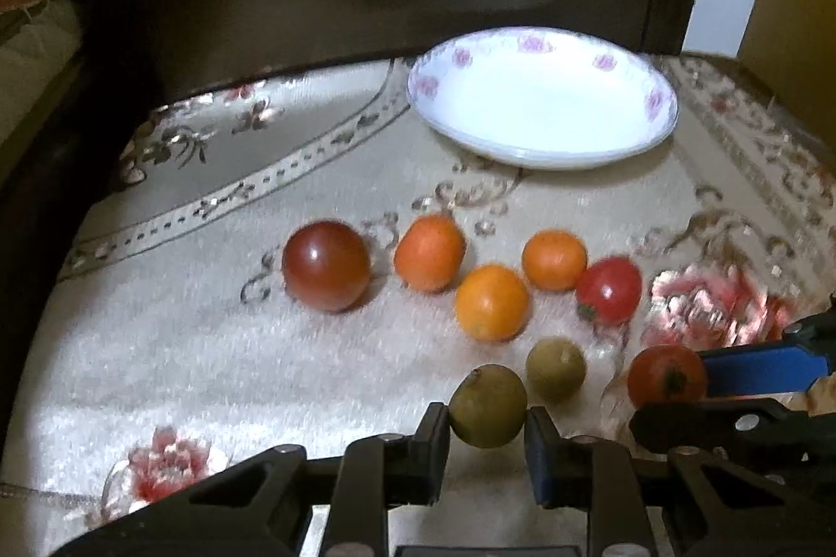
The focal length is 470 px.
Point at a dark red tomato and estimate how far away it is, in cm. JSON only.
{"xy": [610, 288], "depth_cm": 19.7}
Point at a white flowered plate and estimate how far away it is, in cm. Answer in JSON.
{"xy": [533, 98], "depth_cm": 31.3}
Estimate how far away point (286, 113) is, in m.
0.308
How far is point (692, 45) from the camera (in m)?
0.774
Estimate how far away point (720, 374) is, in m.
0.148
